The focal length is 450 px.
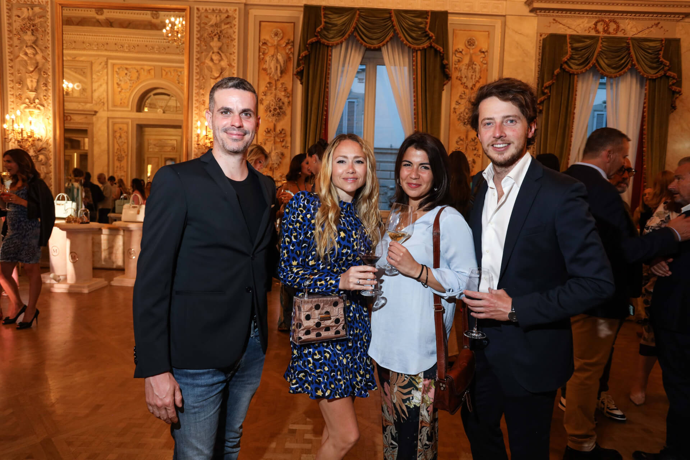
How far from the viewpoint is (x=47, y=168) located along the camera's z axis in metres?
8.02

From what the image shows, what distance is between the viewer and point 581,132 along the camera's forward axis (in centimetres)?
796

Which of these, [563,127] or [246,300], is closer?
[246,300]

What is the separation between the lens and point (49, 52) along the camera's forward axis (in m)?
7.92

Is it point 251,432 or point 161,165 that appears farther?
point 161,165

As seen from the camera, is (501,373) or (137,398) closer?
(501,373)

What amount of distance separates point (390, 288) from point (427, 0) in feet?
23.9

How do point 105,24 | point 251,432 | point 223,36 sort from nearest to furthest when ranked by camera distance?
point 251,432 → point 223,36 → point 105,24

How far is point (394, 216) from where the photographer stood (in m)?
1.80

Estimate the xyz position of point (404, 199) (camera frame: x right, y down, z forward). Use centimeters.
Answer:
(29, -14, 215)

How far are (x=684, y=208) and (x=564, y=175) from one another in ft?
5.12

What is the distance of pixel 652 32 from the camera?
25.4 feet

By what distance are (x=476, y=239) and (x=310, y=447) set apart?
182cm

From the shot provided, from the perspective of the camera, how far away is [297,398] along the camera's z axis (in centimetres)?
356

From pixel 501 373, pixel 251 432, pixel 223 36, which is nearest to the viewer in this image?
pixel 501 373

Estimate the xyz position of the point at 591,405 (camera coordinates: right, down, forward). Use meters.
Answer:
(1.55, 1.10, 2.82)

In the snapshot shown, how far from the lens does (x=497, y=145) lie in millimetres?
1712

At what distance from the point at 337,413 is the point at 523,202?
115 cm

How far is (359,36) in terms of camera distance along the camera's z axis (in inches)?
300

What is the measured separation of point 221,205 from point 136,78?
12345mm

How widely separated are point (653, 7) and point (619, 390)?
6959 mm

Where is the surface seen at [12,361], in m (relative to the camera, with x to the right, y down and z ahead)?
(-3.05, 1.20, 4.10)

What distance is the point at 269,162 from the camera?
25.7 feet
